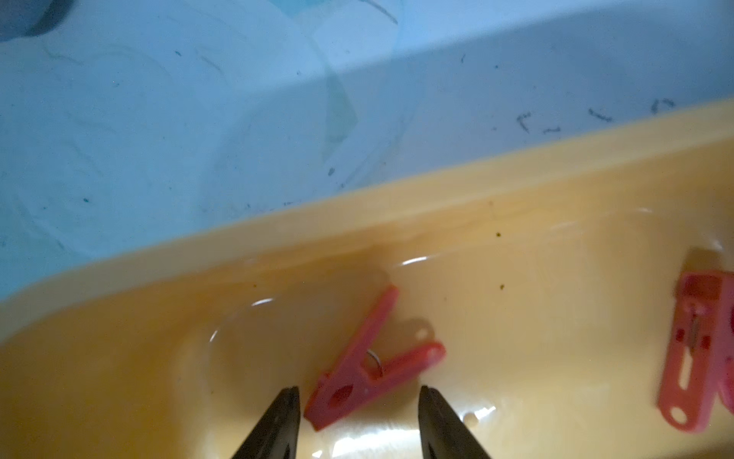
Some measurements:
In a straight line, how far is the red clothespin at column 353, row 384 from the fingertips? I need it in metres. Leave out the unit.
0.003
